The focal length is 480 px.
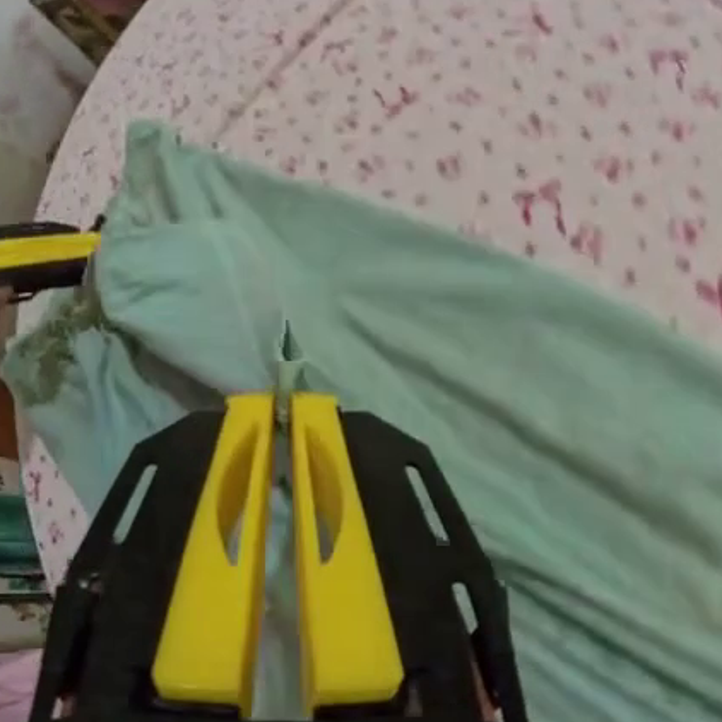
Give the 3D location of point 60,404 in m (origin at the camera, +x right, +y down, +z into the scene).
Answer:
(-0.226, 0.030, 0.315)

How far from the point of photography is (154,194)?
34.3 cm

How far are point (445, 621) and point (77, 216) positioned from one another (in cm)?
47.8

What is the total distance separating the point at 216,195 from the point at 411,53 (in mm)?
166

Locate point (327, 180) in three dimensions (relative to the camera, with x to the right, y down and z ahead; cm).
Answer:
(-1.8, -11.0, 28.3)

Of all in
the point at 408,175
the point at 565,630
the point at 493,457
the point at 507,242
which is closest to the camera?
the point at 565,630

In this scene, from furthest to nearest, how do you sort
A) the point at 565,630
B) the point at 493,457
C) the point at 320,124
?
the point at 320,124 → the point at 493,457 → the point at 565,630

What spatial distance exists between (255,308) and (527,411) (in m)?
0.149

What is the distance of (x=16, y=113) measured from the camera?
1.275m

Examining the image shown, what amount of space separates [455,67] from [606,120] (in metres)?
0.101

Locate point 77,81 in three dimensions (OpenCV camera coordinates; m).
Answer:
(-0.970, -1.052, 1.384)

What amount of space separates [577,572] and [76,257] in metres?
0.329

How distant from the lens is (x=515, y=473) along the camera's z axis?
0.614 feet

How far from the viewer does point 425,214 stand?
249 millimetres

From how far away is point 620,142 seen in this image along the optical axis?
21.9cm

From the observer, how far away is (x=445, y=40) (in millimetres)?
286

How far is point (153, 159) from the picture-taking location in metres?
0.354

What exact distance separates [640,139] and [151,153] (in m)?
0.354

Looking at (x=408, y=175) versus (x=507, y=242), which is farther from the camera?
(x=408, y=175)

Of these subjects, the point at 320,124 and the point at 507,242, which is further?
the point at 320,124

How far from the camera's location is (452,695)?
0.185 ft

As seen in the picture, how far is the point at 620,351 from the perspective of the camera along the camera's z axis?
186mm

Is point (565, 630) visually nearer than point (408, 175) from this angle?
Yes
